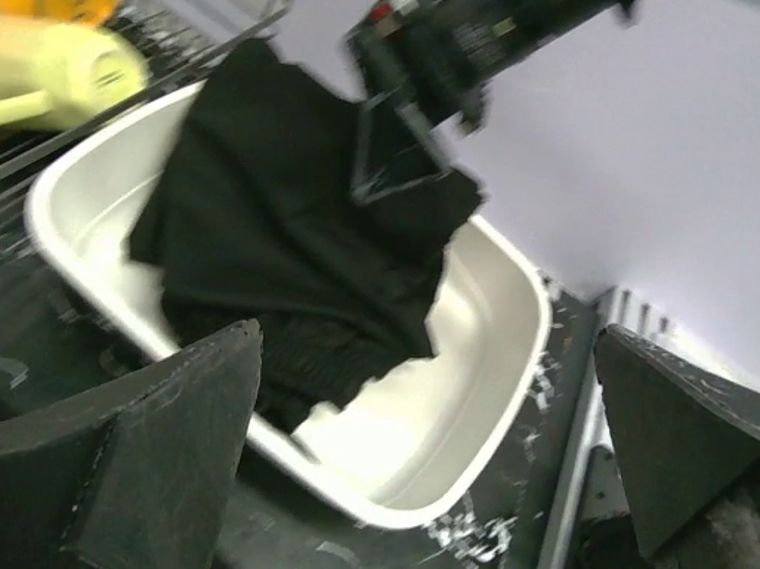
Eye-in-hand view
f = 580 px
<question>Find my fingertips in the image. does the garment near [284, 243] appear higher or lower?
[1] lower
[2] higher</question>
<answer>2</answer>
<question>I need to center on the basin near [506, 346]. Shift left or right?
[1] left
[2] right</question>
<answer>2</answer>
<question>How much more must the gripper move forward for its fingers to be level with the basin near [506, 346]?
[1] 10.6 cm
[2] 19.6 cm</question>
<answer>2</answer>
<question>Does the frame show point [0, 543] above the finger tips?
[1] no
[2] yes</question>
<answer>1</answer>
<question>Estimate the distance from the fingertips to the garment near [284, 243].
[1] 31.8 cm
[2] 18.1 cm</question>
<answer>1</answer>
